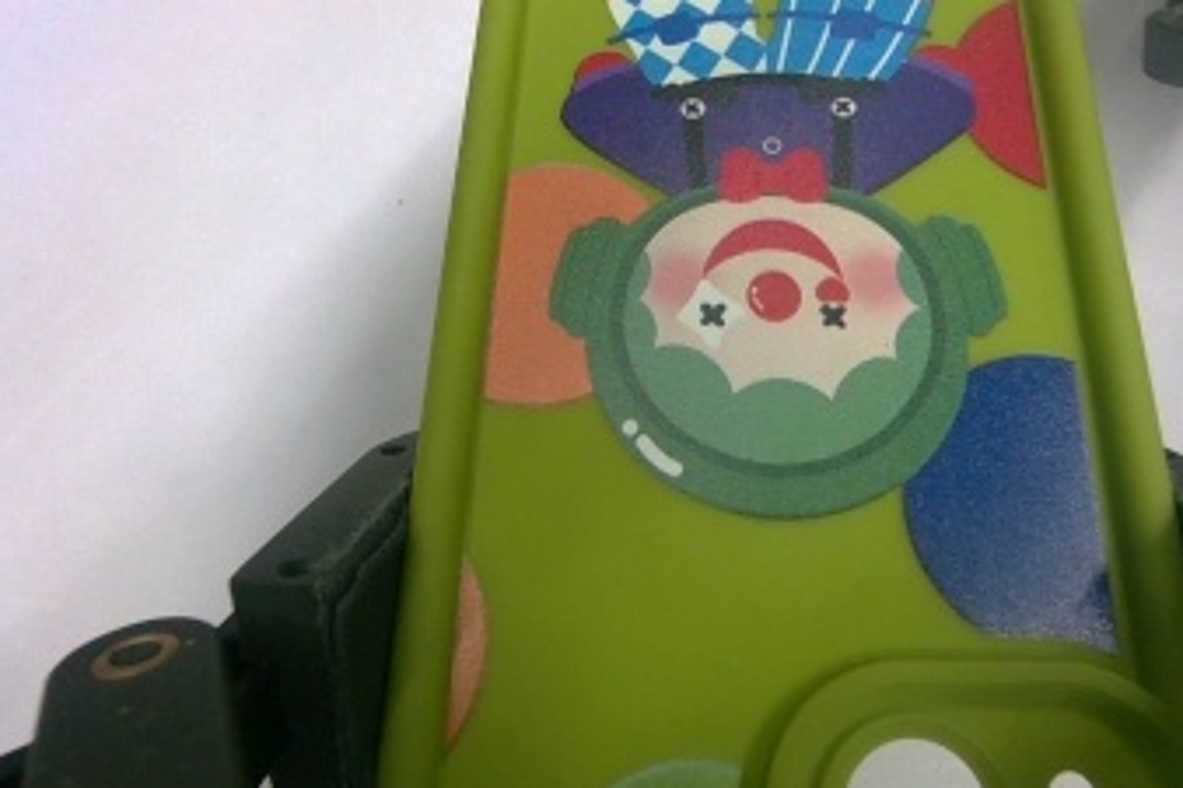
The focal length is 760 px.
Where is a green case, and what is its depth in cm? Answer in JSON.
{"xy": [796, 604], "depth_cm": 6.7}
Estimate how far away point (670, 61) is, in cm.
8.4
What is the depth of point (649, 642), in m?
0.067
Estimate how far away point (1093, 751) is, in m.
0.062
